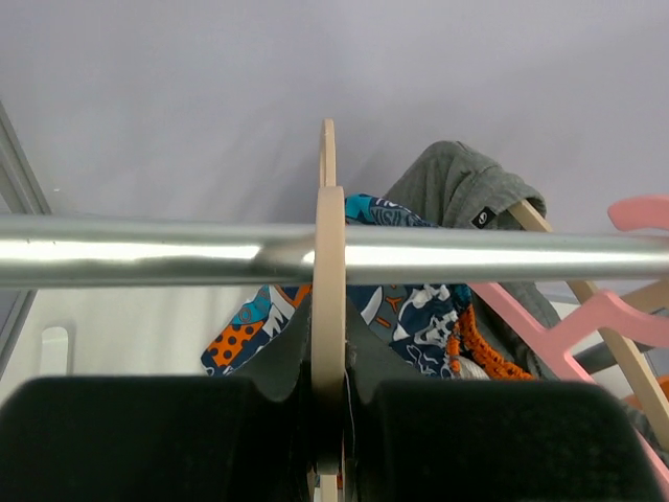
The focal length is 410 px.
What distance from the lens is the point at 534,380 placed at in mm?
35

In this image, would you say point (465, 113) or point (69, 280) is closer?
point (69, 280)

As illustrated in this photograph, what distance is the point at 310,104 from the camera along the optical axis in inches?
17.78

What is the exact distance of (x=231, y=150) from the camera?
1.657ft

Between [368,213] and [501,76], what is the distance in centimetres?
22.4

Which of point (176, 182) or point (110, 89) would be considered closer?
point (110, 89)

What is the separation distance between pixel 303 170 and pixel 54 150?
1.008 ft

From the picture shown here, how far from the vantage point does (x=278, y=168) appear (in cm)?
53.5

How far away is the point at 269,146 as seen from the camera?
1.644 ft

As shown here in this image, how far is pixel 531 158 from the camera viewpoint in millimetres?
533

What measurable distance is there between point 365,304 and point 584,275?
0.749 ft

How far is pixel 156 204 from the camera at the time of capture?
590mm

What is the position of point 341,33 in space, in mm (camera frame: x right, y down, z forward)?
(5, -211, 386)

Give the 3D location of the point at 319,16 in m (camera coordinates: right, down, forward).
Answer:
(-0.015, -0.219, 0.372)

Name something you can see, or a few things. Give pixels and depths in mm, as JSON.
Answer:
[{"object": "rail", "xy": [136, 251], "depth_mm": 106}]

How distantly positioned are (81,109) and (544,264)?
1.623 ft

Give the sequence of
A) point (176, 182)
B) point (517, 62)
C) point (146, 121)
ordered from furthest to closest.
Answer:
point (176, 182), point (146, 121), point (517, 62)

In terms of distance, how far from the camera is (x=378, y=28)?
0.384 meters
